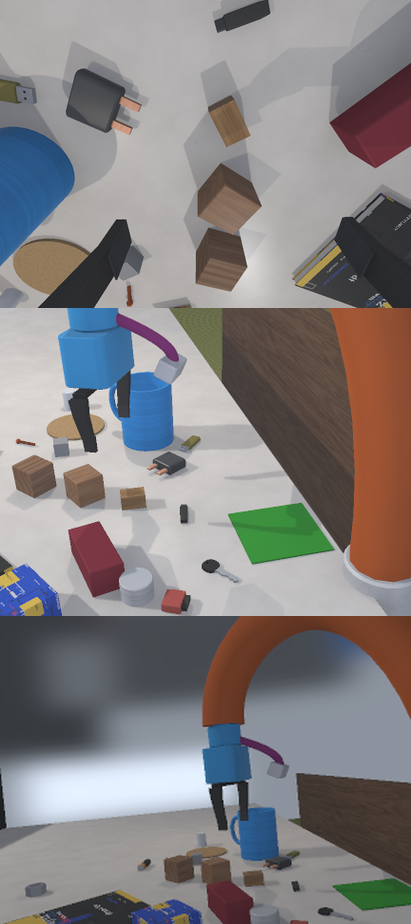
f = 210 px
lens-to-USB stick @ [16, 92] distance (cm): 17
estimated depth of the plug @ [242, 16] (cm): 15
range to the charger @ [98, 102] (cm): 16
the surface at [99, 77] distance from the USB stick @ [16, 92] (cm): 7
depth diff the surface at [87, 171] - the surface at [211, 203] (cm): 3
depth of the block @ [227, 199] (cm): 18
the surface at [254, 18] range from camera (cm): 15
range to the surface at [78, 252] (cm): 25
